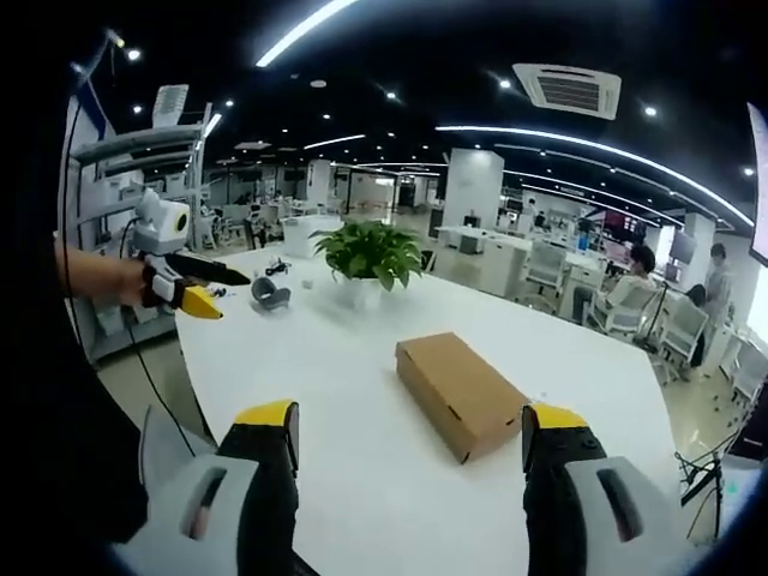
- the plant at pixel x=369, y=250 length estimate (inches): 14.3
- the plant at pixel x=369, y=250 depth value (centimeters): 79.2
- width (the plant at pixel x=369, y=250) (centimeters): 20.2
